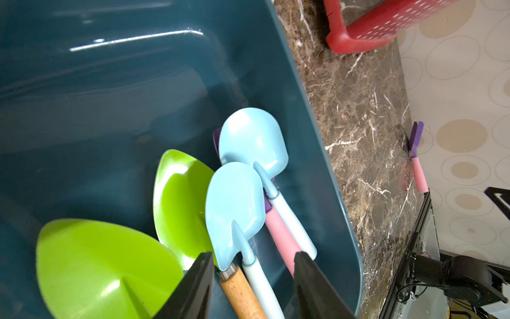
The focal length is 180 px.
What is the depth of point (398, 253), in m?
0.473
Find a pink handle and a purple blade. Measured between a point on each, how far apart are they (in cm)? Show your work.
Pink handle: at (287, 246), depth ≈ 20.4 cm
Purple blade: at (418, 125), depth ≈ 52.2 cm
Difference across the image ≈ 48.4 cm
Depth difference = 52.2 - 20.4 = 31.8 cm
Distance = sqrt(difference across the image^2 + depth difference^2) = sqrt(48.4^2 + 31.8^2) = 57.9 cm
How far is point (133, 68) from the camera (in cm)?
14.3
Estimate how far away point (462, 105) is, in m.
0.531
